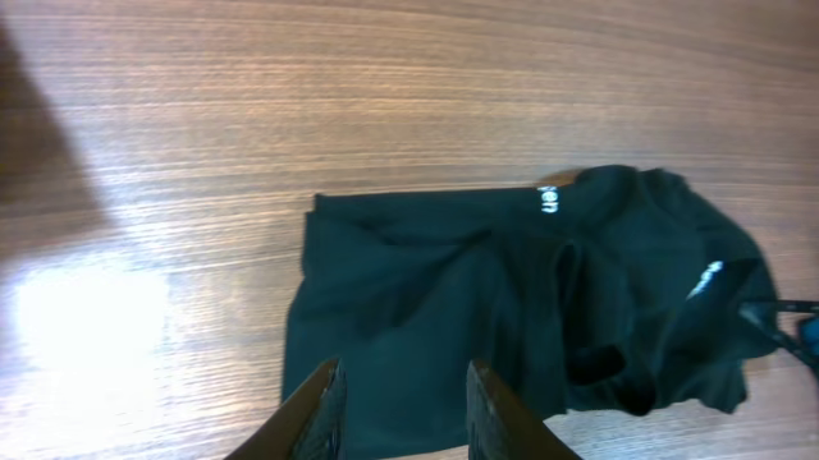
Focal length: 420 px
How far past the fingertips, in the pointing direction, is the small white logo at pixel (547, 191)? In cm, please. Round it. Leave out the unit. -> 21
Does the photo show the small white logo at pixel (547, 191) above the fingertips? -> yes
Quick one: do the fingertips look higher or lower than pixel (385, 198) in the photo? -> lower
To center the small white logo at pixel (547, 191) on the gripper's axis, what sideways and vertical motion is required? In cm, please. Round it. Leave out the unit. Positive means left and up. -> [-10, -3]
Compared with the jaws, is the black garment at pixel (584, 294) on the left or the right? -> right
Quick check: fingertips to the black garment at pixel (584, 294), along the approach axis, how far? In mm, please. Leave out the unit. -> 151
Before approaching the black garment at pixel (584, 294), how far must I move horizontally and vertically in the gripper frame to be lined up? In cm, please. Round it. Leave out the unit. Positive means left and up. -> [-11, -8]
